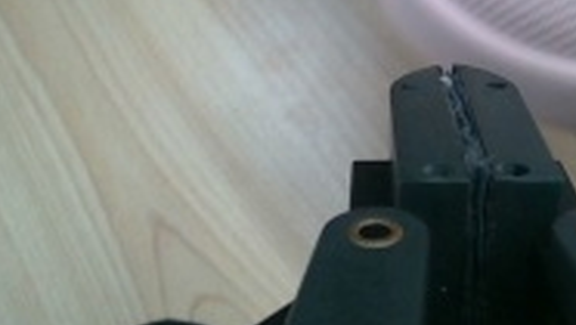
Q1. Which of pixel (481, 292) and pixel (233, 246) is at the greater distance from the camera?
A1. pixel (233, 246)

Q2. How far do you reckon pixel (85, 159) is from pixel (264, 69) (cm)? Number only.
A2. 6.8

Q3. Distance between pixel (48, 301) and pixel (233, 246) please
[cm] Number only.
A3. 5.6

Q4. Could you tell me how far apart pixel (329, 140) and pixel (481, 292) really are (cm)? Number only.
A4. 15.4

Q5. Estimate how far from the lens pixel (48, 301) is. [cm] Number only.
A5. 21.9

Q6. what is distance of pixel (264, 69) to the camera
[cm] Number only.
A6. 24.8

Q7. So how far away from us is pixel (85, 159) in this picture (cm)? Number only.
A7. 23.9

